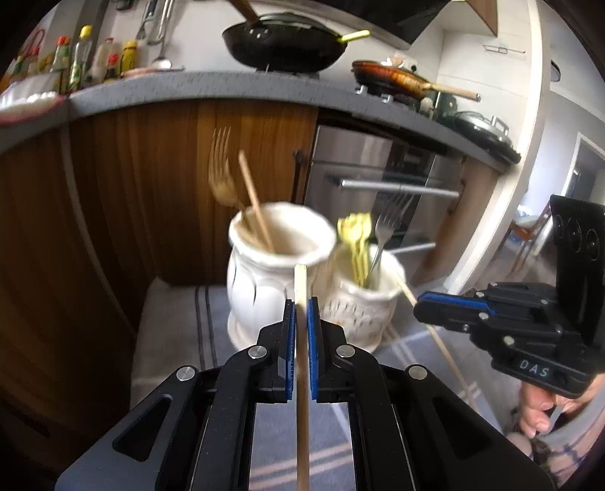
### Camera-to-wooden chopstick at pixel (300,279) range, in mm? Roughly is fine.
136

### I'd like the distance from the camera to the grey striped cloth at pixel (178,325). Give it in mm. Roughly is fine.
253

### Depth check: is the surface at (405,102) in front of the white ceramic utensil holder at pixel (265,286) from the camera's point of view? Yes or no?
no

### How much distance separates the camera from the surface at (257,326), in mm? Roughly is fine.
188

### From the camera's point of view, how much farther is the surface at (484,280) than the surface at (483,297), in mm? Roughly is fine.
1206

